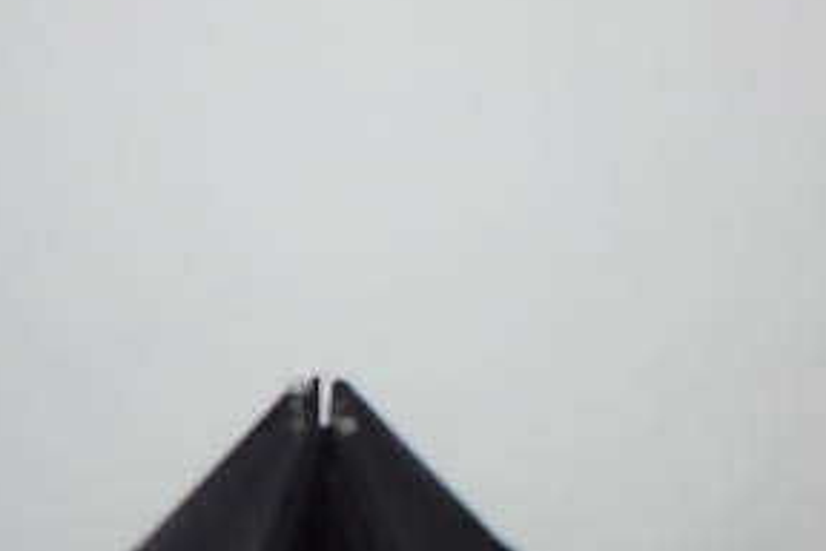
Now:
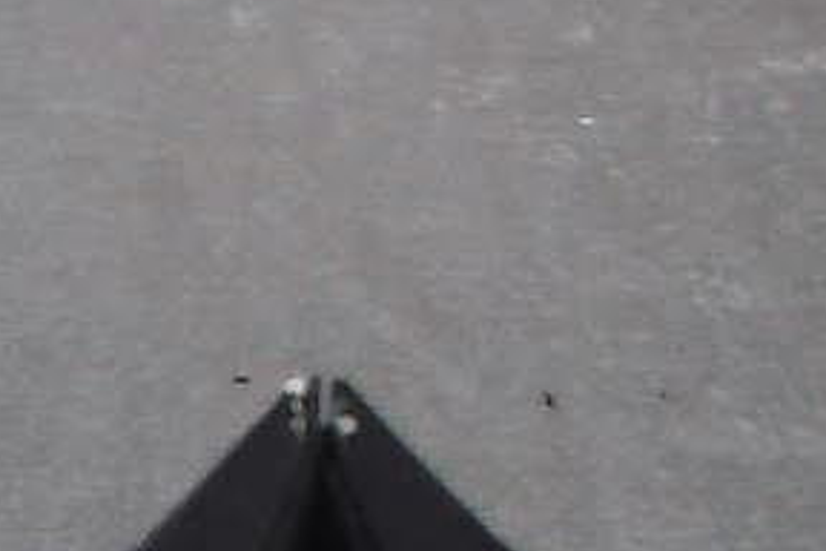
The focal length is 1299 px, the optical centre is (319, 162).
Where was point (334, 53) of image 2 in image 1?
out of view
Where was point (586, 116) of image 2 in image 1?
out of view
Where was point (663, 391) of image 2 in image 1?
out of view
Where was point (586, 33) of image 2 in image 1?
out of view
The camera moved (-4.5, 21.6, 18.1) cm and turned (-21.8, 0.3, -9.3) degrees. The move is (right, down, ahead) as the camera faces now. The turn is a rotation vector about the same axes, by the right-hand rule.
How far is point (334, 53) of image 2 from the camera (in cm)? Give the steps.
Same point in image 1: out of view, so can't triangulate
Depth by eye ≈ 44.6 cm
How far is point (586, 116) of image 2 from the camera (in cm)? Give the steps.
Same point in image 1: out of view, so can't triangulate
Depth by eye ≈ 41.9 cm
